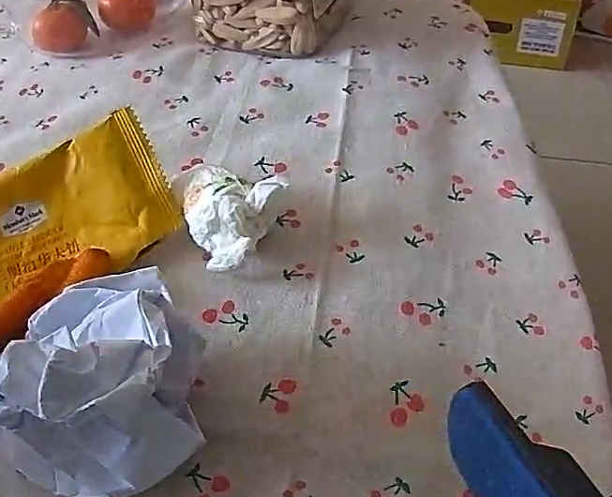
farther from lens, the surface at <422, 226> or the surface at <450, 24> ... surface at <450, 24>
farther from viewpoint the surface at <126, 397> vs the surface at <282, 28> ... surface at <282, 28>
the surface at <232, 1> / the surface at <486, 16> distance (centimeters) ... 62
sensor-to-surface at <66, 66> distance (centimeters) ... 34
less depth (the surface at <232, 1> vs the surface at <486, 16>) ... surface at <232, 1>
